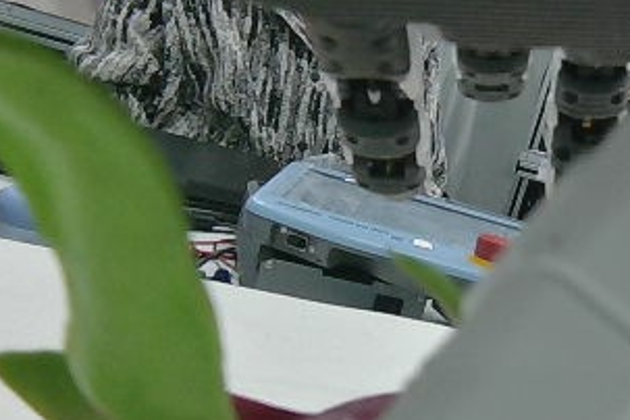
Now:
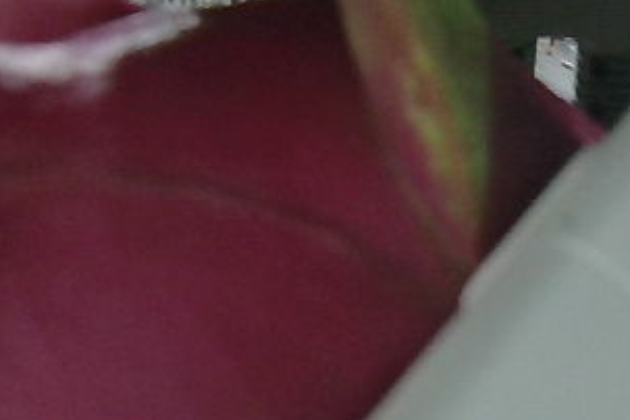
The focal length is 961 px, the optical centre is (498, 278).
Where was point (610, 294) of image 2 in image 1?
moved
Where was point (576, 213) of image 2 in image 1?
moved
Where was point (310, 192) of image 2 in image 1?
out of view
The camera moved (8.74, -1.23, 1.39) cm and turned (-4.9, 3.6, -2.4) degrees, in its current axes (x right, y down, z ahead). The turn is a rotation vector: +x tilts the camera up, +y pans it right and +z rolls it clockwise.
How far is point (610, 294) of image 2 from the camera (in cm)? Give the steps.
Match in image 1: it moved, so can't triangulate
Depth by eye ≈ 6.5 cm
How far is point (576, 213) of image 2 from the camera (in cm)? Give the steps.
Match in image 1: it moved, so can't triangulate
Depth by eye ≈ 6.8 cm
